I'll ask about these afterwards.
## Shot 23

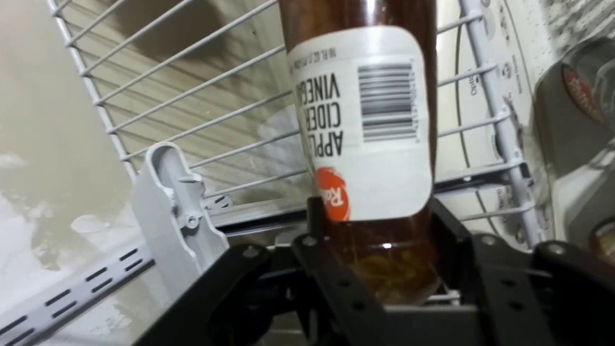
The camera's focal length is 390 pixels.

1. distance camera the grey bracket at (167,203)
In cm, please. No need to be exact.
27 cm.
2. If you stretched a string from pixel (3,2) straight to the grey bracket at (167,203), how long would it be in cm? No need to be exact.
22 cm.
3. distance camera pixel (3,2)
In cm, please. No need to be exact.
31 cm.
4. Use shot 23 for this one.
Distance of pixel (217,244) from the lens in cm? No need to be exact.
30 cm.
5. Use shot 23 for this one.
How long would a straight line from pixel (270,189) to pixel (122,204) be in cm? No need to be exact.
18 cm.
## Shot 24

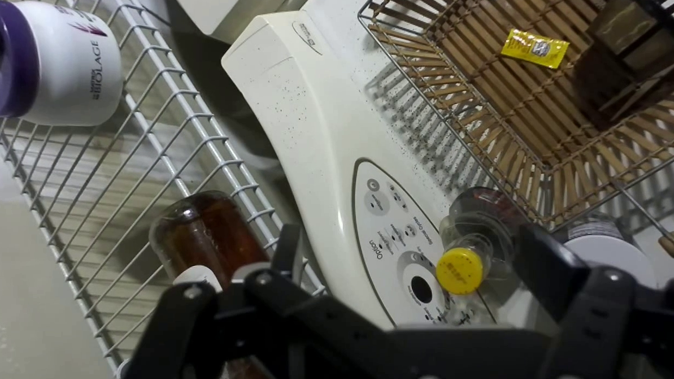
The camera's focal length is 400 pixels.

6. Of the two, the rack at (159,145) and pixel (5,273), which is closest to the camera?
The rack at (159,145).
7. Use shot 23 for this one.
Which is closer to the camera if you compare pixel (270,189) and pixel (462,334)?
Pixel (462,334).
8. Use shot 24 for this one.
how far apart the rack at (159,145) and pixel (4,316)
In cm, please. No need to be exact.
28 cm.
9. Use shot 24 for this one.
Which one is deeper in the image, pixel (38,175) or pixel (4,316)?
Pixel (38,175).
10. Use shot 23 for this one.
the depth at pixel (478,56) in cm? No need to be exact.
19 cm.
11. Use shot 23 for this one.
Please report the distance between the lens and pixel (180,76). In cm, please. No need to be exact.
45 cm.
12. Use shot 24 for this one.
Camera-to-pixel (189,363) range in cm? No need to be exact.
8 cm.
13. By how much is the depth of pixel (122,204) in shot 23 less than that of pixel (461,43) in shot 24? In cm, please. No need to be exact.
15 cm.
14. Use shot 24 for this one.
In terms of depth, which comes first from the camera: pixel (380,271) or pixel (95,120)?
Pixel (95,120).
